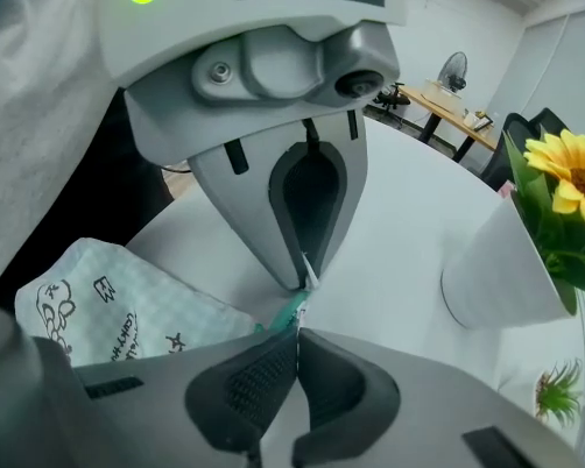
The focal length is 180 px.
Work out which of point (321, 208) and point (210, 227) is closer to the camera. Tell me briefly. Point (321, 208).
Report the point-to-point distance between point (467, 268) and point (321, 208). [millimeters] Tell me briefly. Straight line: 132 millimetres.
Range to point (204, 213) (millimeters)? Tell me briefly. About 165 millimetres from the camera.
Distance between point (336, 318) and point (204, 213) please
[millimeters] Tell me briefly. Around 152 millimetres.
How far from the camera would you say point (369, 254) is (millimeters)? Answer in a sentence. The camera is 149 millimetres from point (369, 254).
